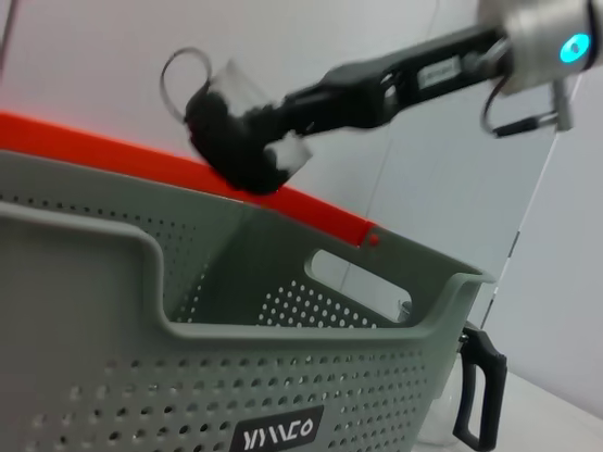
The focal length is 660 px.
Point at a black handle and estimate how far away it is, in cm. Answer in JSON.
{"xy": [479, 352], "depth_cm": 60.7}
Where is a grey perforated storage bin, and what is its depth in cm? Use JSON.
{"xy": [143, 290], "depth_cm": 23.9}
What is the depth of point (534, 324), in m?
1.000
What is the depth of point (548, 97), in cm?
94.2
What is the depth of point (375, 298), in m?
0.809
